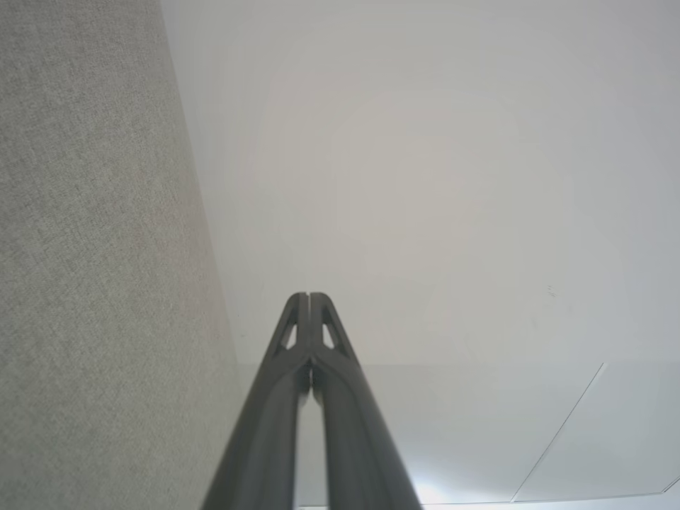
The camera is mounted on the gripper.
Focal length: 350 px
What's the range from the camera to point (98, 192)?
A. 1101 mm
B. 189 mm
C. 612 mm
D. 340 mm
B
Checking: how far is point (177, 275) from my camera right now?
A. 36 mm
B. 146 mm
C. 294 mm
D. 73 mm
C
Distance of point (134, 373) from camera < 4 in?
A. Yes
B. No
B
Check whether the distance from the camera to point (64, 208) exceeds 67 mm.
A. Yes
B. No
A
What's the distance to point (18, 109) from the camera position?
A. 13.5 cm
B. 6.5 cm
A
